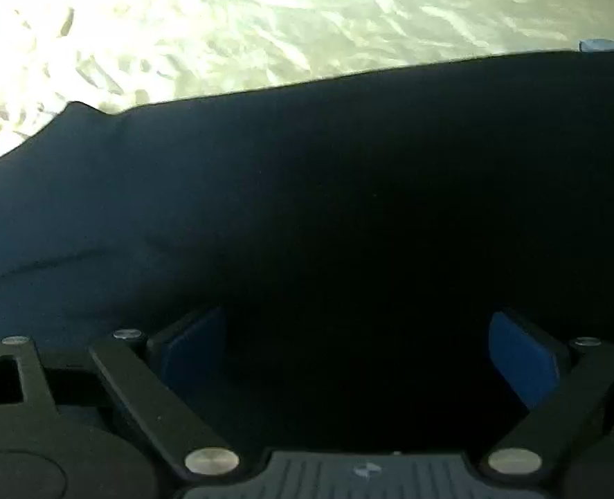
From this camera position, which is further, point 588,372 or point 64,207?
point 64,207

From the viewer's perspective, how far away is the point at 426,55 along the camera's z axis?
28.4 cm

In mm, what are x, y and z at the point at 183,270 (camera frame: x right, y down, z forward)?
(-39, 7, 159)

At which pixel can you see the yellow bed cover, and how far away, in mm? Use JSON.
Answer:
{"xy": [303, 18], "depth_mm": 327}

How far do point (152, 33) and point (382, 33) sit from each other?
159mm

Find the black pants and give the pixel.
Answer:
[372,198]

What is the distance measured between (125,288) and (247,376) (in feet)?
0.163

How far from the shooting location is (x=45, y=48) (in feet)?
1.069

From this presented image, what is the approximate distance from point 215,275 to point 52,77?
0.225 metres

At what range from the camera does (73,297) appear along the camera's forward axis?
0.153 metres

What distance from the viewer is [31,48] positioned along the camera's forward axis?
32.9 centimetres

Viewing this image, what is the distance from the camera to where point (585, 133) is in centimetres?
20.5

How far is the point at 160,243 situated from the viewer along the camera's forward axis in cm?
16.8

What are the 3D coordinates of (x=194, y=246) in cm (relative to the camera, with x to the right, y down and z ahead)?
(-3.7, 0.0, 16.7)

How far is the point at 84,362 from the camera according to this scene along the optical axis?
0.094 m

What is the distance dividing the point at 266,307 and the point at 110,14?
0.324 metres

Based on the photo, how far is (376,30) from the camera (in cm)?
31.1

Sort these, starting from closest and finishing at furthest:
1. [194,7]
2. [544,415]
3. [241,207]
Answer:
[544,415]
[241,207]
[194,7]

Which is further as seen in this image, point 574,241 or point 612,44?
point 612,44
